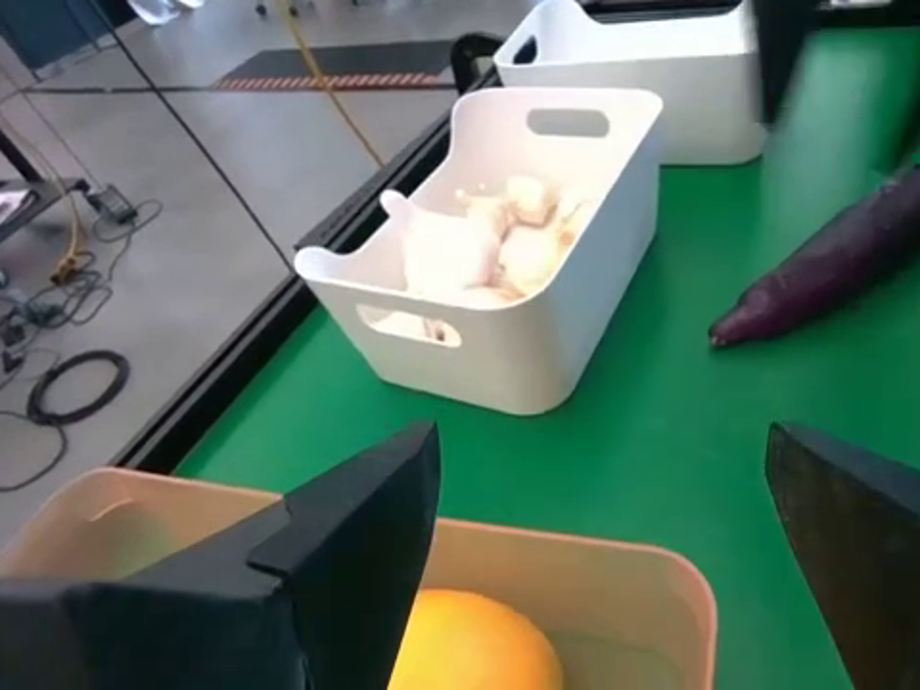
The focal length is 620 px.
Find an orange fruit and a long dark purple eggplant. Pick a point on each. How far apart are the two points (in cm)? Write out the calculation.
Orange fruit: pixel (474, 648), depth ≈ 19.2 cm
Long dark purple eggplant: pixel (878, 232), depth ≈ 31.5 cm
Offset across the image ≈ 24.5 cm
Depth offset = 31.5 - 19.2 = 12.3 cm
Distance = √(offset across the image² + depth offset²) = √(24.5² + 12.3²) = 27.4 cm
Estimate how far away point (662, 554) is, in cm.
18.2
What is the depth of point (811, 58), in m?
0.528
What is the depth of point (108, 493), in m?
0.255
